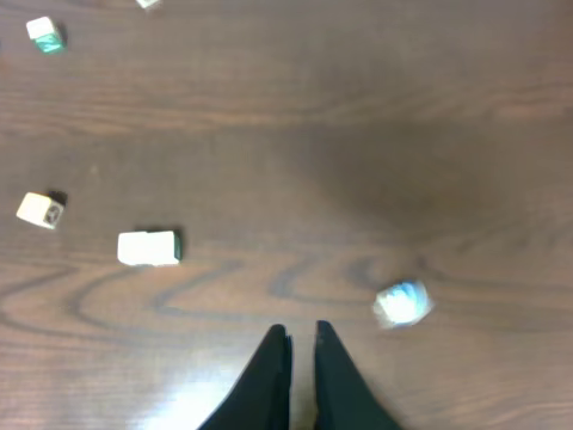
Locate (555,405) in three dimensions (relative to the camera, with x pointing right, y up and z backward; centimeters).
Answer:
(28.5, -20.1, -40.1)

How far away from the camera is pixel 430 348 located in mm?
422

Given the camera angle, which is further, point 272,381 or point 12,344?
point 12,344

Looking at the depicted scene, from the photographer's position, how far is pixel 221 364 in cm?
42.3

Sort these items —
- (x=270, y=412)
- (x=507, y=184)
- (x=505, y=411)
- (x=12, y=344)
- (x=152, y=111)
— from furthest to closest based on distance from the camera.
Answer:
(x=152, y=111) → (x=507, y=184) → (x=12, y=344) → (x=505, y=411) → (x=270, y=412)

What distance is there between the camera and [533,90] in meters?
0.519

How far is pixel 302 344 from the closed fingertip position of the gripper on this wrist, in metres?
0.350

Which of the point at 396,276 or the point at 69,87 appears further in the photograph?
the point at 69,87

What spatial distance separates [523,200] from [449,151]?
0.352 feet

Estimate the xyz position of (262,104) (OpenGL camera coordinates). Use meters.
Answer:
(-0.033, 0.149, -0.522)

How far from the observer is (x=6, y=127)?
0.520 m

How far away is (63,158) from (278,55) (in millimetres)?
319

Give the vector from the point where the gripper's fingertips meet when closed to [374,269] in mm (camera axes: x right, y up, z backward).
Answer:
(101, -29, -355)

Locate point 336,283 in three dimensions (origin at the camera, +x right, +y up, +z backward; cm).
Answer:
(5.7, -7.9, -44.6)

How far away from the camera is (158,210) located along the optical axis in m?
0.479

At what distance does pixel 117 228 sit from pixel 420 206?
371mm

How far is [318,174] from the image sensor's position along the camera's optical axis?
488 mm

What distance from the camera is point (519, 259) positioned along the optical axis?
449 mm

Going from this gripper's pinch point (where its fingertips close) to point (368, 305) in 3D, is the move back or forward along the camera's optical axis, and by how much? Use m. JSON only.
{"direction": "forward", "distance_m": 0.343}

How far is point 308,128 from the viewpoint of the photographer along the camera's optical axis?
509 millimetres

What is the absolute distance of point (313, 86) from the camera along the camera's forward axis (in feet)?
1.735

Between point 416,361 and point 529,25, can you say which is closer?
point 416,361

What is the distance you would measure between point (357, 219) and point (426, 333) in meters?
0.151

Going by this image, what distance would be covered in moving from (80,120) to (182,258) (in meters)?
0.243

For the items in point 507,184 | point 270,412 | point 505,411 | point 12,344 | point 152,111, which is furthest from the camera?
point 152,111

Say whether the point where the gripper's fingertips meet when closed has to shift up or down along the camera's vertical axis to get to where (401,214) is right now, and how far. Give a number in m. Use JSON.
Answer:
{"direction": "up", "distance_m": 0.035}

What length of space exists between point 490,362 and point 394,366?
10.5 cm
